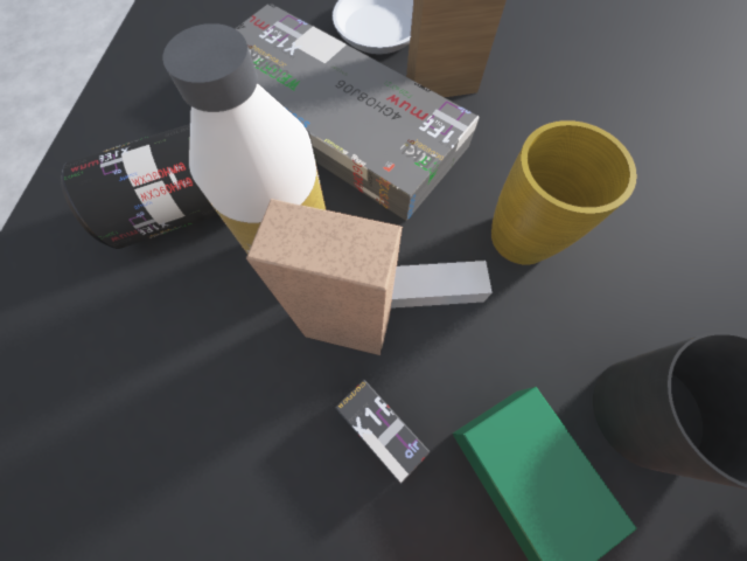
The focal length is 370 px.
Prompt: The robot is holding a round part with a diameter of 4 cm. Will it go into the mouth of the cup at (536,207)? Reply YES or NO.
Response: YES

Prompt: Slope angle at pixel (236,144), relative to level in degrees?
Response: 64

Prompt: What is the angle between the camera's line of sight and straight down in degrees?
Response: 22

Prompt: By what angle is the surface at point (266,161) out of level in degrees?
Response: 64

